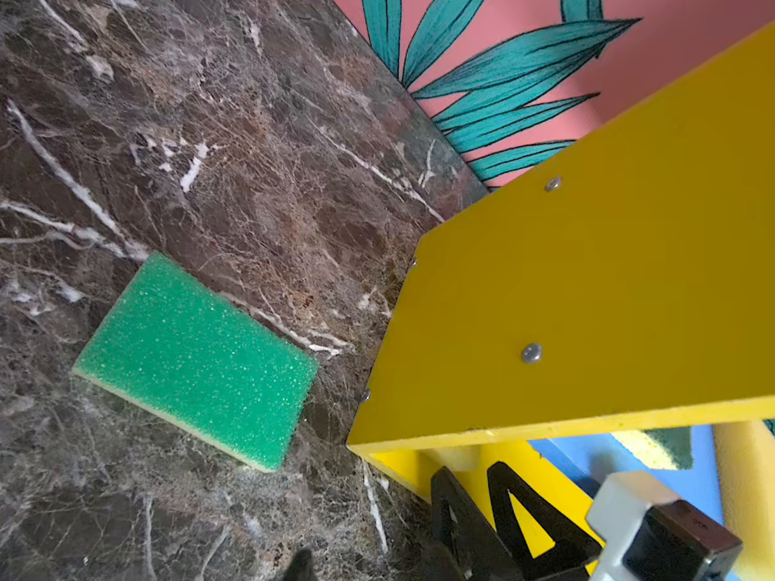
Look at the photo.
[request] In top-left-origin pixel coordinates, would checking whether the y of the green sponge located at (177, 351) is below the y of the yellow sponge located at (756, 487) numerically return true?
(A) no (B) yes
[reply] B
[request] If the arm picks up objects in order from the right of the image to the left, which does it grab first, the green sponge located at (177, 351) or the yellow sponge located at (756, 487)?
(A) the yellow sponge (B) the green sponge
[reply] A
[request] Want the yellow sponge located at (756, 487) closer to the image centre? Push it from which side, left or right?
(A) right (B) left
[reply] A
